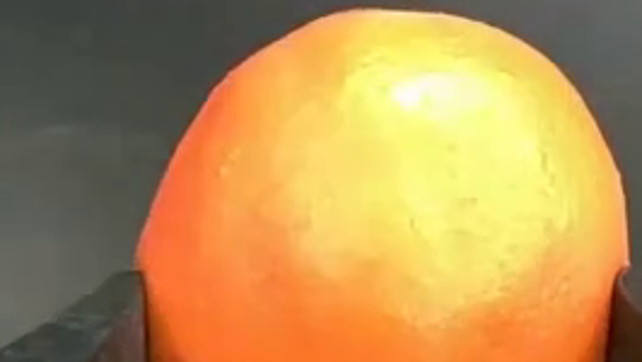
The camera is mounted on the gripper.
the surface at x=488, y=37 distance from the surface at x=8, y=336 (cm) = 11
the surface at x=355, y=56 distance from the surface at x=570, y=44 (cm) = 9
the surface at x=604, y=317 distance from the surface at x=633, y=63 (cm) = 10
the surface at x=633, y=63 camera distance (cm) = 18
